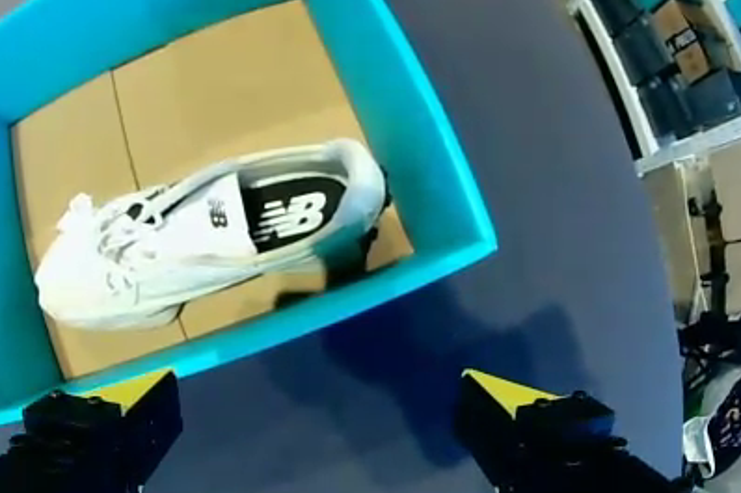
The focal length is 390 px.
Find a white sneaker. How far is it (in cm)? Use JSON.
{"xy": [148, 252], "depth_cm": 23.6}
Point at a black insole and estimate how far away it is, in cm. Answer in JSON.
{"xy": [291, 209], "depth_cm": 28.5}
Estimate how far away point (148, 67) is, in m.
0.340
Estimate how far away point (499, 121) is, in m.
0.356
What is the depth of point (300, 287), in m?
0.324
